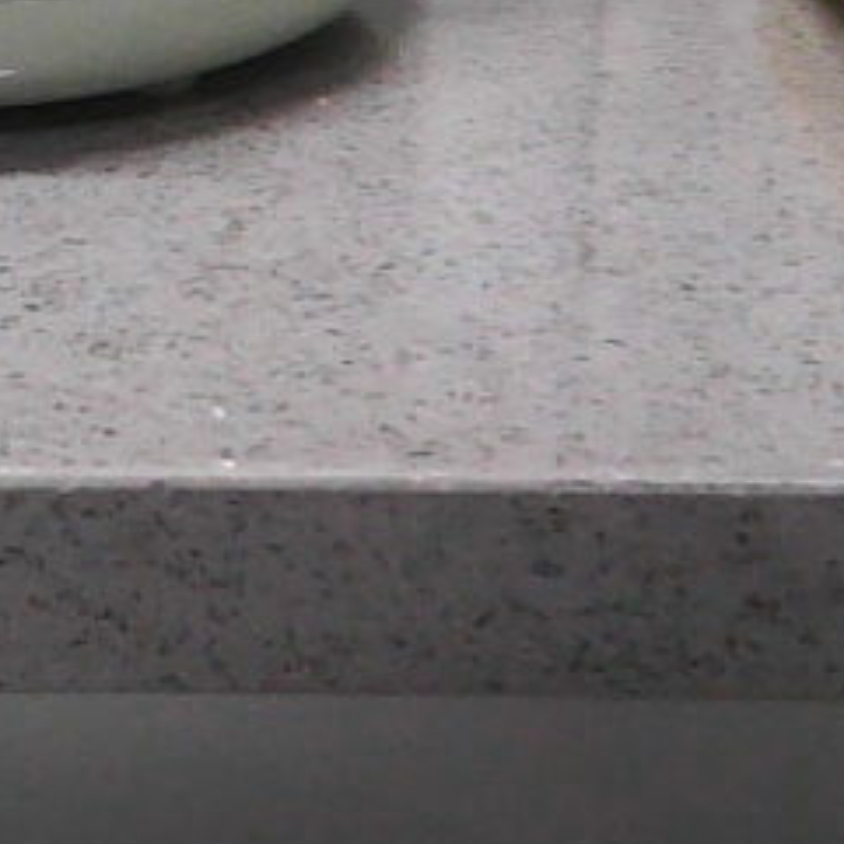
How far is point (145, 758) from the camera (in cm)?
29.5
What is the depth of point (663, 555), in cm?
25.5
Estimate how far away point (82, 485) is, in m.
0.26
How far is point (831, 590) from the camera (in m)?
0.26
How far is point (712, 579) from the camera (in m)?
0.26
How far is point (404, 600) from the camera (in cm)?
25.9
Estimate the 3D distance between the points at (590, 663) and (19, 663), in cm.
8.7
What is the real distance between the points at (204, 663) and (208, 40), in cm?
14.4
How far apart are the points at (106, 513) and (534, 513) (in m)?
0.06
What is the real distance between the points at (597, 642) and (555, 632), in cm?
0.7
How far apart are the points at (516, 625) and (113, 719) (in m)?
0.07
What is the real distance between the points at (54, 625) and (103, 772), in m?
0.05
